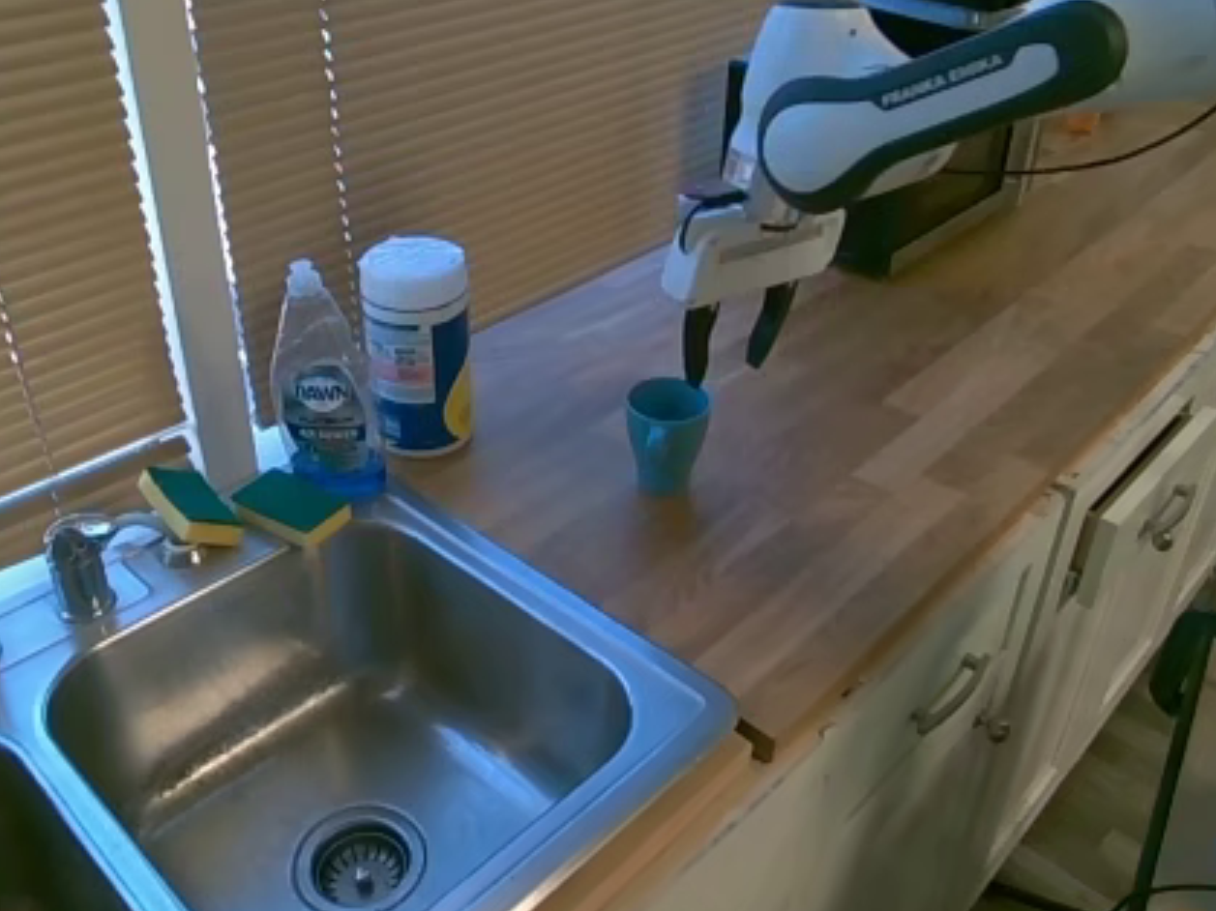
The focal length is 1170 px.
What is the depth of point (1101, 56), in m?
0.710
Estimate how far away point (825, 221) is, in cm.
106.1
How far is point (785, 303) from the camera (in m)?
1.097
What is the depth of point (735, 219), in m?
0.983
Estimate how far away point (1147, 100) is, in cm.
73.9
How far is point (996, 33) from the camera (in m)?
0.742
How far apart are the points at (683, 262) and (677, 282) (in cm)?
1.9
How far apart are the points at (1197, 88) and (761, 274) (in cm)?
38.4
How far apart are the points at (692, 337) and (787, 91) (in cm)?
27.4
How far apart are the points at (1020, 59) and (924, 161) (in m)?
0.156
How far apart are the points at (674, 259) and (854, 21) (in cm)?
23.3
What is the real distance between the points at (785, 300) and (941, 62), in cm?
35.7
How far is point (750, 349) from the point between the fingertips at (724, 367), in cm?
4.1
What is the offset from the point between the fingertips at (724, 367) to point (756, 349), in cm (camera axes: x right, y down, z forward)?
3.4, -1.7, 1.7
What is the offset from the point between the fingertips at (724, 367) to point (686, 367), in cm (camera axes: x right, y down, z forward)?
-4.0, 0.0, -3.0
